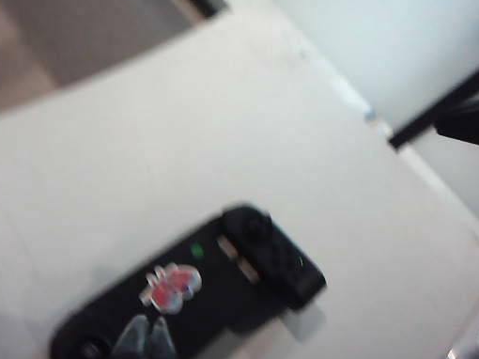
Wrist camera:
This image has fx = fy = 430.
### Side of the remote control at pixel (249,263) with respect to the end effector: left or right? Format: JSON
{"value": "right"}

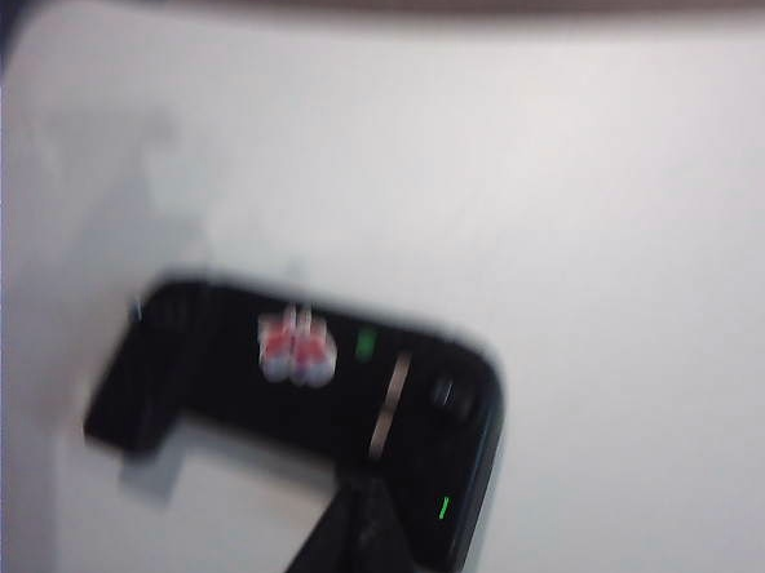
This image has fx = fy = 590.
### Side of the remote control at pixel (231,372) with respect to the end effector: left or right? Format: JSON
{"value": "left"}

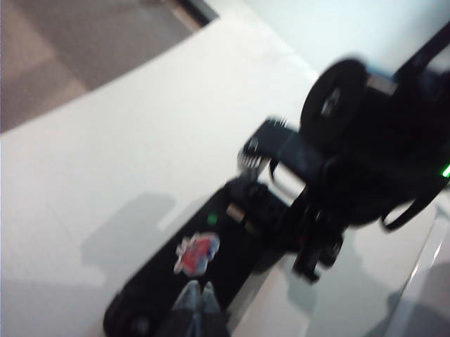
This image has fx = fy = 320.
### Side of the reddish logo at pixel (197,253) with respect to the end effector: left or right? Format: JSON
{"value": "left"}

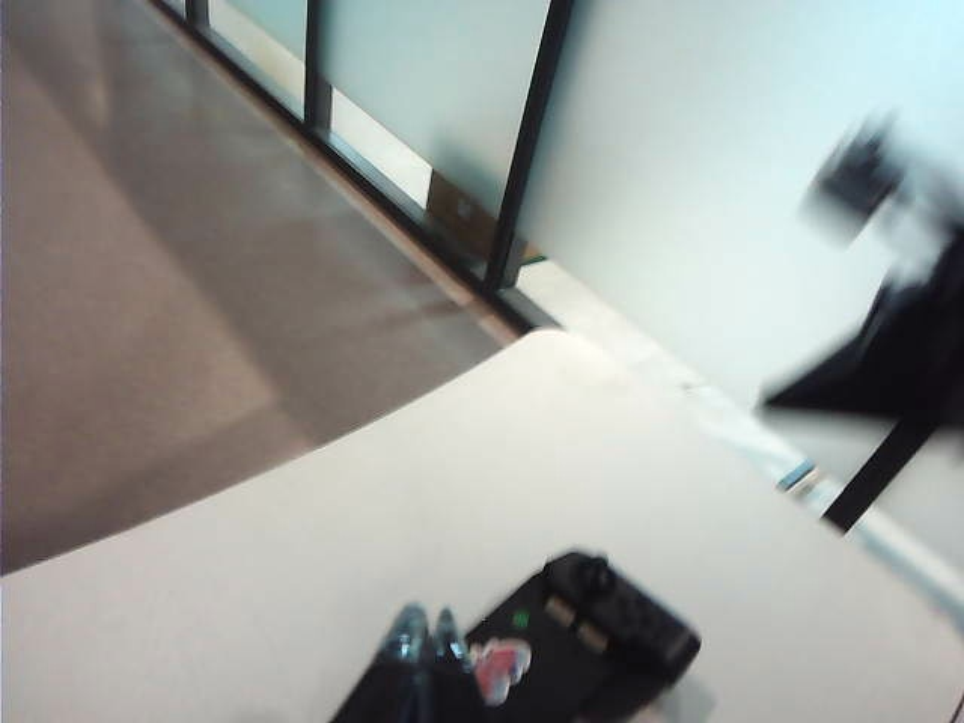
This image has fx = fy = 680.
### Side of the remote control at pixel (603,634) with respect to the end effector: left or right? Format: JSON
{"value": "right"}

